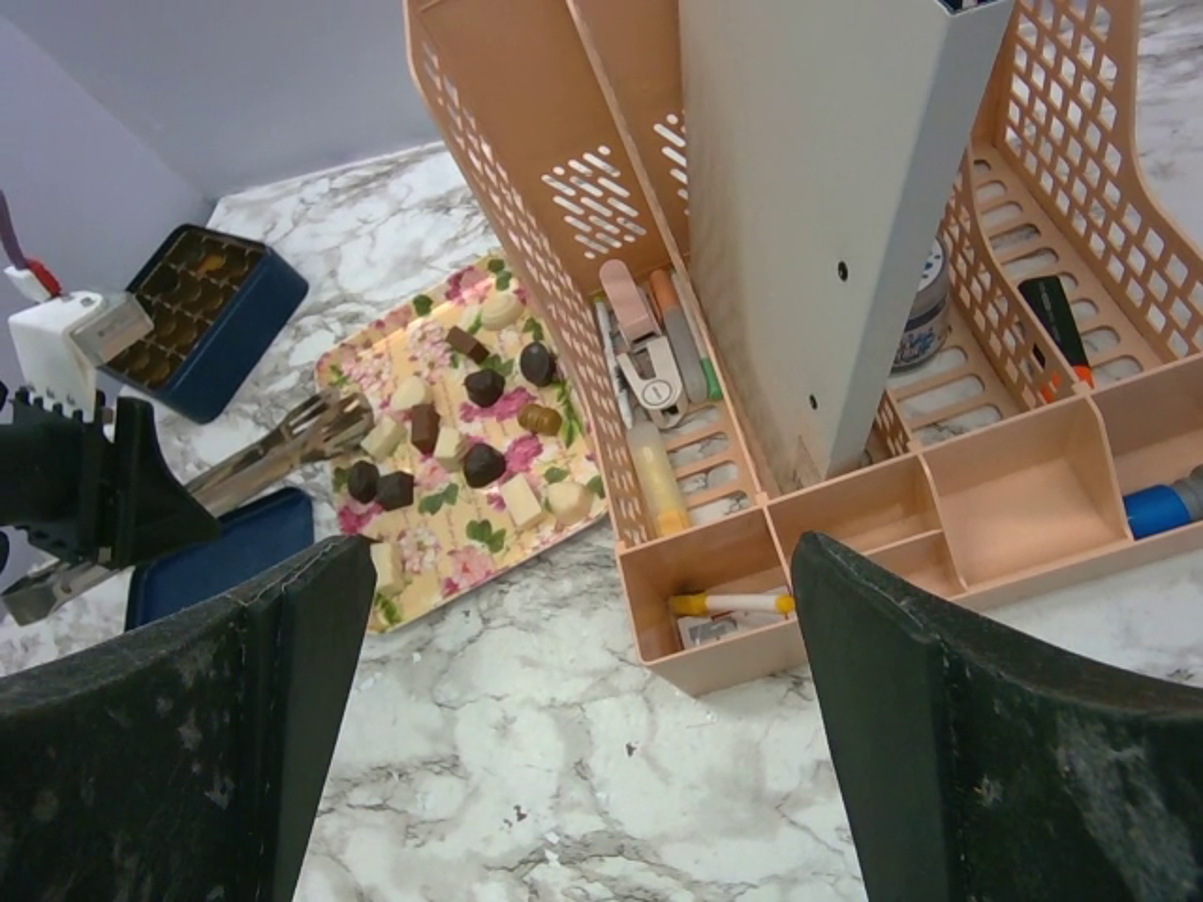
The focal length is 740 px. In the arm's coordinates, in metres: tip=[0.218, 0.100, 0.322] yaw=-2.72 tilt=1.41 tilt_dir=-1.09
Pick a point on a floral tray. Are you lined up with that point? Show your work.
Floral tray: pixel (457, 536)
Where the gripper would land, going straight down: (800, 762)
Gap right in the picture ~ -0.226 m
Gap up in the picture ~ 0.168 m
Picture right, in the arm's axes = (cos(yaw), sin(yaw)) = (cos(-2.72), sin(-2.72)) = (-0.912, -0.409)
Picture up, in the arm's axes = (-sin(yaw), cos(yaw)) = (0.409, -0.912)
Move = gap right * picture right + gap up * picture up = -0.226 * (-0.912, -0.409) + 0.168 * (0.409, -0.912) = (0.275, -0.061) m
Goal = tip + move = (0.218, 0.100) + (0.275, -0.061) = (0.493, 0.039) m
Distance to move = sqrt(0.275**2 + (-0.061)**2) = 0.282 m
Lined up (within 0.02 m)? 0.282 >= 0.02, so no
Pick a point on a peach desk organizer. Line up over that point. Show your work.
Peach desk organizer: pixel (553, 94)
Where the gripper would land, going straight down: (800, 762)
Gap right in the picture ~ -0.069 m
Gap up in the picture ~ 0.351 m
Picture right, in the arm's axes = (cos(yaw), sin(yaw)) = (cos(-2.72), sin(-2.72)) = (-0.912, -0.409)
Picture up, in the arm's axes = (-sin(yaw), cos(yaw)) = (0.409, -0.912)
Move = gap right * picture right + gap up * picture up = -0.069 * (-0.912, -0.409) + 0.351 * (0.409, -0.912) = (0.206, -0.292) m
Goal = tip + move = (0.218, 0.100) + (0.206, -0.292) = (0.424, -0.192) m
Distance to move = sqrt(0.206**2 + (-0.292)**2) = 0.357 m
Already lined up (within 0.02 m)? 0.357 >= 0.02, so no
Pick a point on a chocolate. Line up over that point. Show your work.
Chocolate: pixel (482, 461)
Where the gripper would land, going straight down: (800, 762)
Gap right in the picture ~ -0.199 m
Gap up in the picture ~ 0.218 m
Picture right, in the arm's axes = (cos(yaw), sin(yaw)) = (cos(-2.72), sin(-2.72)) = (-0.912, -0.409)
Picture up, in the arm's axes = (-sin(yaw), cos(yaw)) = (0.409, -0.912)
Move = gap right * picture right + gap up * picture up = -0.199 * (-0.912, -0.409) + 0.218 * (0.409, -0.912) = (0.271, -0.117) m
Goal = tip + move = (0.218, 0.100) + (0.271, -0.117) = (0.489, -0.017) m
Distance to move = sqrt(0.271**2 + (-0.117)**2) = 0.295 m
Already lined up (within 0.02 m)? 0.295 >= 0.02, so no
